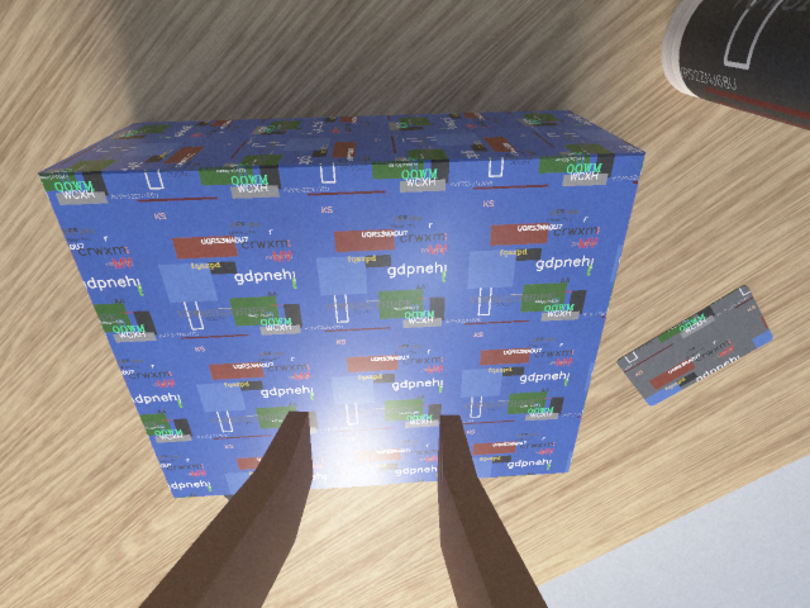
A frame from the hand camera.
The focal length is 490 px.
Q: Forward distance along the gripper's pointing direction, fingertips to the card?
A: 7 inches
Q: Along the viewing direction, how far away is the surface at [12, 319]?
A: 11 inches
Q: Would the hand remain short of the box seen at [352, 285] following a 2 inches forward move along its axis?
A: yep
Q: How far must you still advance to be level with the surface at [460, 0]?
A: 5 inches
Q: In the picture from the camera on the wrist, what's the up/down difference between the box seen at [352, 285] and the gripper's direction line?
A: 1 inch up
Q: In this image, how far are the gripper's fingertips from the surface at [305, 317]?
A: 3 inches
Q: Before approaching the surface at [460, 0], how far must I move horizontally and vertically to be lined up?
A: 1 inch to the right; 5 inches up
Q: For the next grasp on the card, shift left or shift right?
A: right
